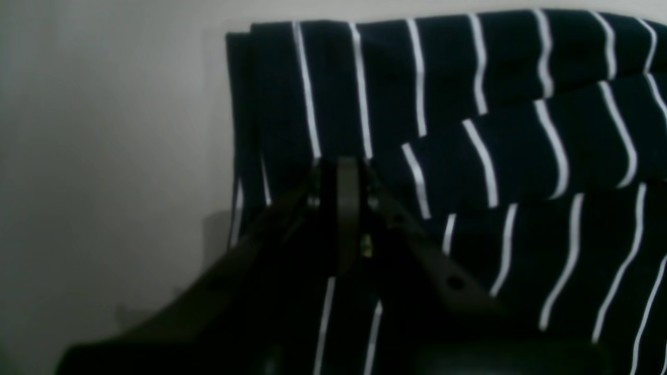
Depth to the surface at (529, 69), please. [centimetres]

13.2

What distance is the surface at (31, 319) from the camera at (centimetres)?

18.5

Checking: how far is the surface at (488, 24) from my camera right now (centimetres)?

12.9

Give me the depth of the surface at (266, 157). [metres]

0.143

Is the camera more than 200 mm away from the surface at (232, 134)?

no

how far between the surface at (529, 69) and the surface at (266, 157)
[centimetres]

13.3

